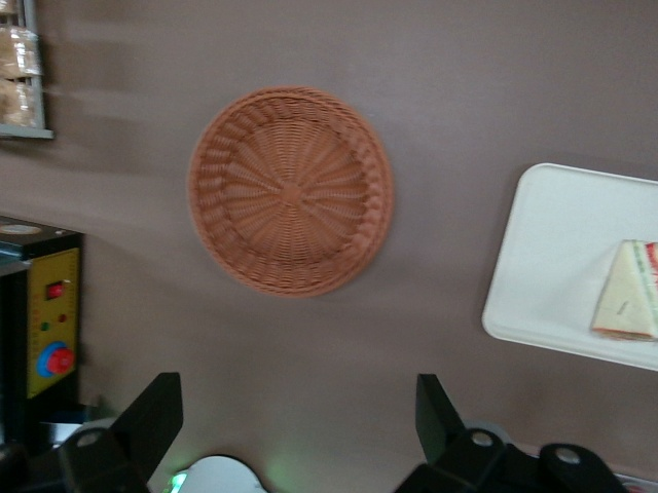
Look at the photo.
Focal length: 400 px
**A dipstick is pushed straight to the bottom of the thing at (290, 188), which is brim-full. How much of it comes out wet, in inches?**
about 2 inches

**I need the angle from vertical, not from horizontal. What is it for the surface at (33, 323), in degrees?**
about 1°

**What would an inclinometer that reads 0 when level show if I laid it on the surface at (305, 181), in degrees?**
about 1°

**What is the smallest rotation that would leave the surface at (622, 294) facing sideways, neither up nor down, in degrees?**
about 89°

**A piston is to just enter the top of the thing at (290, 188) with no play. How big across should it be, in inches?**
about 11 inches

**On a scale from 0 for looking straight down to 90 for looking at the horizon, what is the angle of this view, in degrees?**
about 13°

